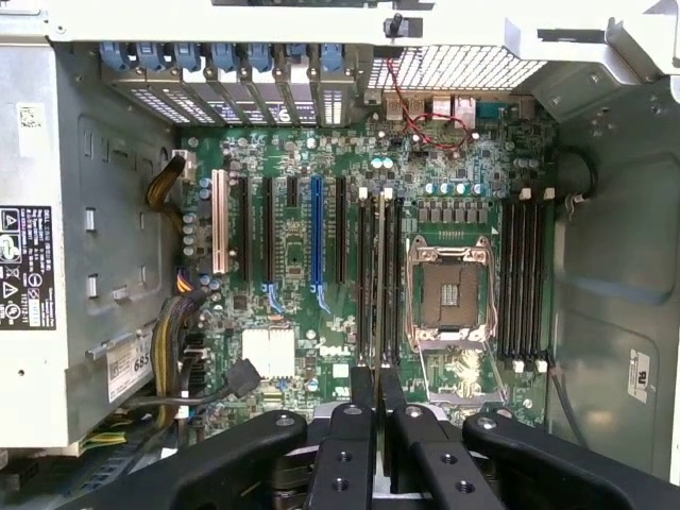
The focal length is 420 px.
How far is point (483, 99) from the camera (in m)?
0.338
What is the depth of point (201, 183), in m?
0.354
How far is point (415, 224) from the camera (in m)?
0.363
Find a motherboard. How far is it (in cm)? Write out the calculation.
Location: (357, 244)
Opposite edges: (177, 273), (550, 262)
Apparent span = sqrt((550 - 177)^2 + (273 - 262)^2) = 373 px
Physical span: about 31.9 cm
Distance = focal length * physical span / apparent span = 420 * 31.9 / 373 = 35.9 cm
